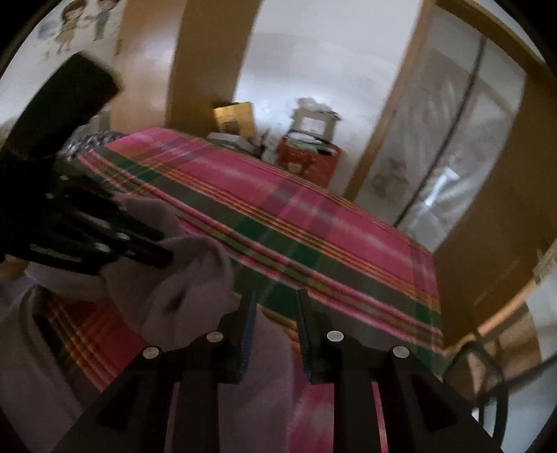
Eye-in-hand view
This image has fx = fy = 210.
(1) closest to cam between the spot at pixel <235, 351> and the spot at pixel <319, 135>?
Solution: The spot at pixel <235, 351>.
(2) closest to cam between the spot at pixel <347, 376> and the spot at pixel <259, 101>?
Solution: The spot at pixel <347, 376>.
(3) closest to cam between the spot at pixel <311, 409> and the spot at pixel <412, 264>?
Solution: The spot at pixel <311, 409>.
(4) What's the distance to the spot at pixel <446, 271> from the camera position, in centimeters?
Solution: 97.6 centimetres.
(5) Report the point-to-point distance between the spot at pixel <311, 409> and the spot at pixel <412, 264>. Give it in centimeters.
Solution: 30.3 centimetres.
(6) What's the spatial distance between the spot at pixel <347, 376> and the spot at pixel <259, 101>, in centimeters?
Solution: 149.5 centimetres.
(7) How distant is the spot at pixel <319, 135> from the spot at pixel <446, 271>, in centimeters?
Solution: 108.2 centimetres.
